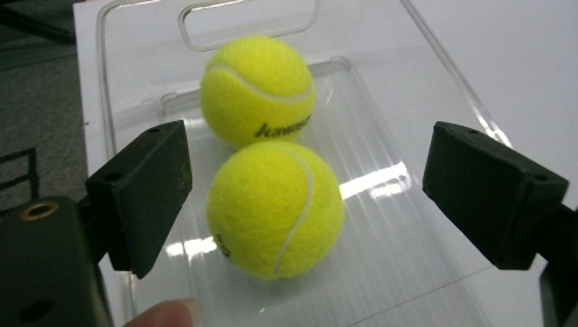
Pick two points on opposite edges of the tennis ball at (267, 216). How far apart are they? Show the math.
Real size: about 6.1 cm
Edges: (227, 257), (323, 160)
Apparent size = sqrt((323 - 227)^2 + (257 - 160)^2) = 136 px
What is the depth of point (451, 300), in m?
0.167
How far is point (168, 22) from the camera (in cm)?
24.8
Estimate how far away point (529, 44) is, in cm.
25.9
